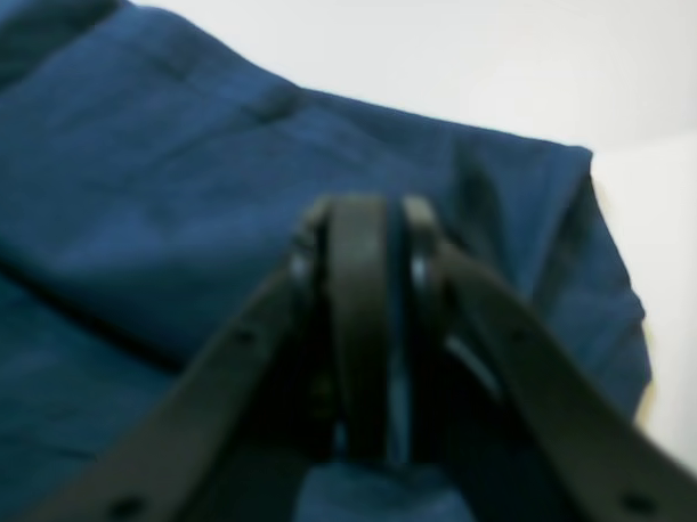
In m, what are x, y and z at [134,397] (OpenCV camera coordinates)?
(-0.059, 0.038, 0.176)

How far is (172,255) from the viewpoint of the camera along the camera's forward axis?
160 millimetres

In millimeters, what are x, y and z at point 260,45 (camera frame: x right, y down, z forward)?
(-28, -70, 209)

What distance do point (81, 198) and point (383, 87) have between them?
0.336 feet

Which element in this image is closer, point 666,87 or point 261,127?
point 261,127

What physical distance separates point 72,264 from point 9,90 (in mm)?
48

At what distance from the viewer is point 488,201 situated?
197 millimetres

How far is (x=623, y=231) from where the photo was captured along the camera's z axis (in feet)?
0.699

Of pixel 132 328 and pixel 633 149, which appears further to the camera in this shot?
pixel 633 149

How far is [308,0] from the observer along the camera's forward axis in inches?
8.52

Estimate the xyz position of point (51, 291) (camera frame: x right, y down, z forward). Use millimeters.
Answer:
(-79, 8, 173)

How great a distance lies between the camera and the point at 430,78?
0.709 ft

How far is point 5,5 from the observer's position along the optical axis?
17.0 cm

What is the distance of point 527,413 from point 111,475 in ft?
0.145

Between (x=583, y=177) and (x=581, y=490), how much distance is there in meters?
0.168

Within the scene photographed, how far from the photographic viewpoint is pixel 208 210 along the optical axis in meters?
0.168

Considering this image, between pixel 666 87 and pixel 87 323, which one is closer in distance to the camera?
pixel 87 323

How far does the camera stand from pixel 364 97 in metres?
0.210

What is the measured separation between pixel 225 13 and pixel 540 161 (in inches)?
4.47

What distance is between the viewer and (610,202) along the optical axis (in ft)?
0.706

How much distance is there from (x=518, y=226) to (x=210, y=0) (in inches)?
4.88
